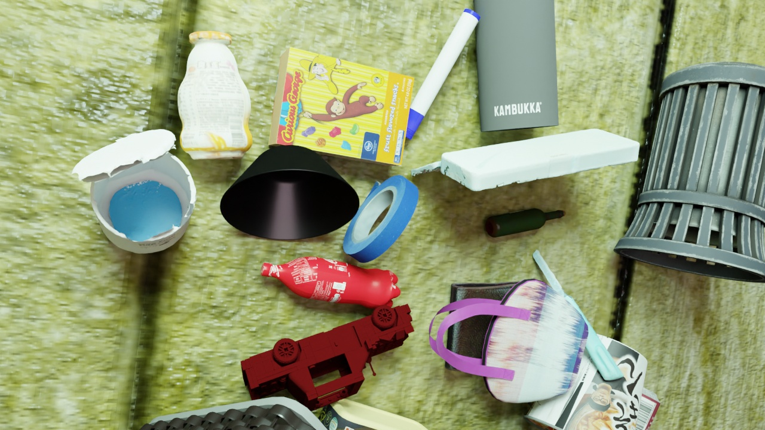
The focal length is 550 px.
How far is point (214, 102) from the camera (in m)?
0.45
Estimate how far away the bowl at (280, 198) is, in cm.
50.8
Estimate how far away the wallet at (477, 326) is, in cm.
63.6
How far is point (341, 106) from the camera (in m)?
0.52
